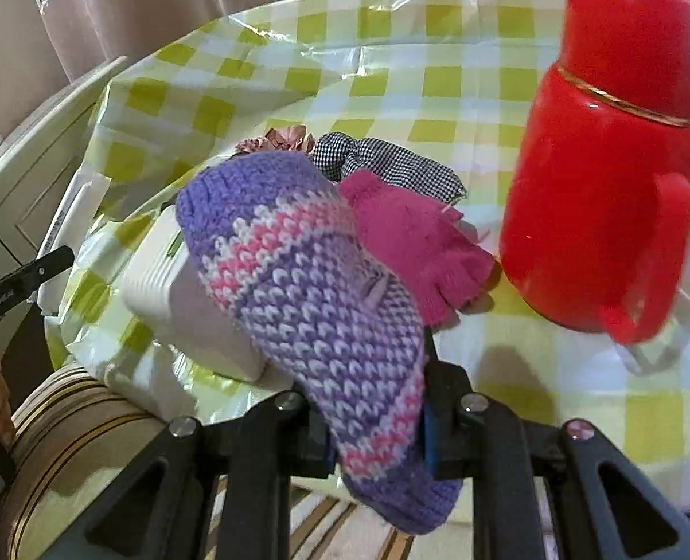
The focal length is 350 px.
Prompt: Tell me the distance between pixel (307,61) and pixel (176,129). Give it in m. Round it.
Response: Around 0.24m.

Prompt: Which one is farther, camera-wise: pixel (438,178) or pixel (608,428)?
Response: Pixel (438,178).

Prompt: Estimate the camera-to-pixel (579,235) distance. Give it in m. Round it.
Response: Around 0.16m.

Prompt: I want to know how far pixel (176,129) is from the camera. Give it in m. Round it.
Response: Around 0.44m.

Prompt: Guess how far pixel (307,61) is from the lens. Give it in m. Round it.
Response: Around 0.50m.

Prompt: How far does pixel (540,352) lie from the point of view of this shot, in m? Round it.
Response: Around 0.22m.

